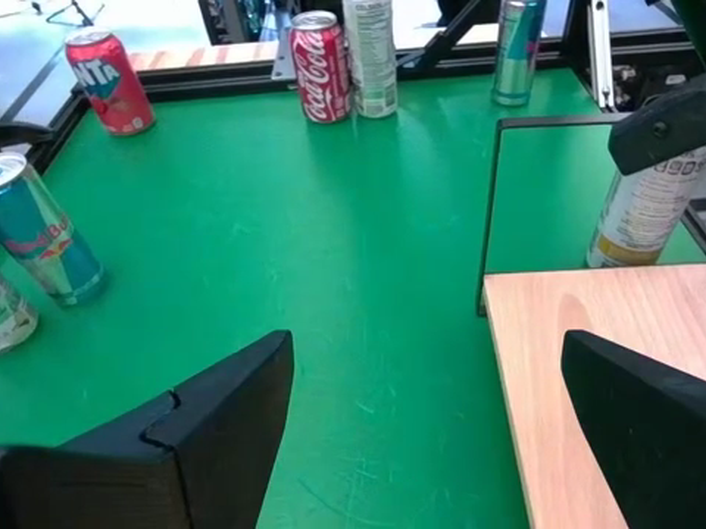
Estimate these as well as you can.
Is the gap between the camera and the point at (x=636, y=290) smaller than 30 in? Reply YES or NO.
YES
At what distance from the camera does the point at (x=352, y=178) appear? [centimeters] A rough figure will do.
55 cm
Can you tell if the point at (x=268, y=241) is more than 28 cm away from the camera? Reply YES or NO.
YES
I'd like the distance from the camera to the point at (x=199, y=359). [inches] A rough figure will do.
16 in
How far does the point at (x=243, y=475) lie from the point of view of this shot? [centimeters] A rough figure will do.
8 cm
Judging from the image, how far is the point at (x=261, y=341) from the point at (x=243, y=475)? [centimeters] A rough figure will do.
3 cm
